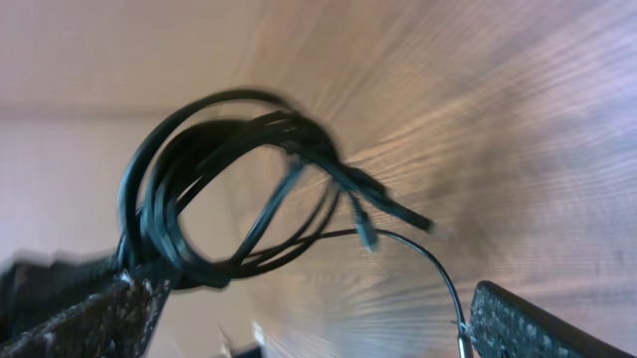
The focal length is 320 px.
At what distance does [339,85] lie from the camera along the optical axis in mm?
454

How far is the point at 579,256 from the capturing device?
0.740ft

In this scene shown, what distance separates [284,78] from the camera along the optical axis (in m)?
0.607

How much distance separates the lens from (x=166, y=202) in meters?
0.152

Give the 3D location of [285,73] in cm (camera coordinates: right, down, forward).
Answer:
(-5.7, -19.4, 60.0)

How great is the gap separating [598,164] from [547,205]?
4.3cm

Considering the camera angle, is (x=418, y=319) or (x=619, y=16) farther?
(x=418, y=319)

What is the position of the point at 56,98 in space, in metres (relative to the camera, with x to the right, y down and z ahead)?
(-0.677, -0.205, 0.834)

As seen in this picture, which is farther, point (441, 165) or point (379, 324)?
point (379, 324)

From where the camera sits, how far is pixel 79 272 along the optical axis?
6.63 inches

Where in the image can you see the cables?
[294,134]

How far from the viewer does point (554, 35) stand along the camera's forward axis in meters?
0.222

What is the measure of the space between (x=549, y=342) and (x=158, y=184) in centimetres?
15.2

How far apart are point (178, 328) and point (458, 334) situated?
84.7 cm

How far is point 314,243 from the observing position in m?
0.579

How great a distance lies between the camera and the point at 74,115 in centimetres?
95.2

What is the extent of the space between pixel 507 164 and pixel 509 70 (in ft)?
0.245
